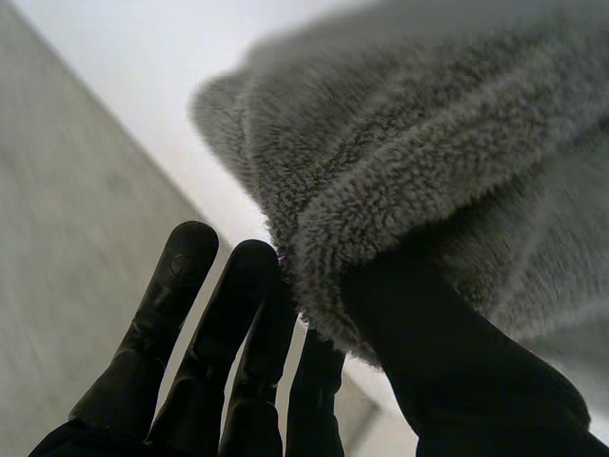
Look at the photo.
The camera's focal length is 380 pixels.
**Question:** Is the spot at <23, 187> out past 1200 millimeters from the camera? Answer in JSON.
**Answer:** {"answer": false}

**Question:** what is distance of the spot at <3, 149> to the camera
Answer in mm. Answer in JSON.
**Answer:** {"answer_mm": 527}

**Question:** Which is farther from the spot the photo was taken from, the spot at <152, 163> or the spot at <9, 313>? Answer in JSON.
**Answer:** {"answer": "spot at <152, 163>"}

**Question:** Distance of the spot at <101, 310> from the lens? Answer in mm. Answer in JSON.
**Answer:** {"answer_mm": 596}

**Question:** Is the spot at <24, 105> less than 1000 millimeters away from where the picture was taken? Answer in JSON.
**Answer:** {"answer": true}

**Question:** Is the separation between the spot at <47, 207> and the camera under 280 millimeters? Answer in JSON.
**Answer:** {"answer": false}

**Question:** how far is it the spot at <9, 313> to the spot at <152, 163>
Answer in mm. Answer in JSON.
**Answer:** {"answer_mm": 304}

